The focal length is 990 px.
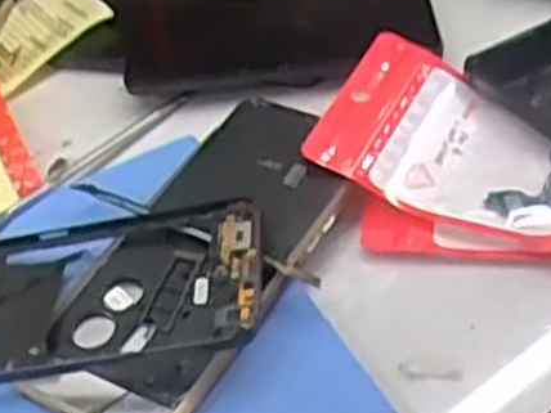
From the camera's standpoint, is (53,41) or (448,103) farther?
(53,41)

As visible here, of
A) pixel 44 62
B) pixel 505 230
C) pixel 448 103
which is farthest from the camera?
pixel 44 62

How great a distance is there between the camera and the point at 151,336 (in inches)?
16.36

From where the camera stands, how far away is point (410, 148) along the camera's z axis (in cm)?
47.4

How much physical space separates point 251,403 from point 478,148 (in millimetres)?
176

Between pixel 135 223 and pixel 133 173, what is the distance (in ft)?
0.137

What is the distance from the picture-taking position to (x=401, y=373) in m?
0.395

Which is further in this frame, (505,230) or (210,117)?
(210,117)

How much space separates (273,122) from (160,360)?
0.475ft

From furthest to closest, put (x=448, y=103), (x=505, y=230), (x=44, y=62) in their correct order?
(x=44, y=62), (x=448, y=103), (x=505, y=230)

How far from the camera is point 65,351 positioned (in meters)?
0.415

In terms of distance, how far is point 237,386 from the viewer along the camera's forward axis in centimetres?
39.2

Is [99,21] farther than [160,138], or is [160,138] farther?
[99,21]

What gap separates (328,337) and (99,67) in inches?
9.49

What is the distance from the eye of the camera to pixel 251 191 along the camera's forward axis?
1.498 ft

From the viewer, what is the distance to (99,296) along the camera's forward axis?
43.5cm

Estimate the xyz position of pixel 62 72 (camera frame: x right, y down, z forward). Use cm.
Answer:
(-12.1, -7.6, 57.7)

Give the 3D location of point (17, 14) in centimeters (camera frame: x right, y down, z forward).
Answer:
(-15.2, -11.3, 60.2)

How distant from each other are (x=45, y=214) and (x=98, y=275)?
0.147ft

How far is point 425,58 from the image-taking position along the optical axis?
0.522 meters

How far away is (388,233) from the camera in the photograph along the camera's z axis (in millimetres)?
443

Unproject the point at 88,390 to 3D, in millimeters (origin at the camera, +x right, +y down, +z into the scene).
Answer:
(-77, 76, 411)

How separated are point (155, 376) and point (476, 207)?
16.2 centimetres
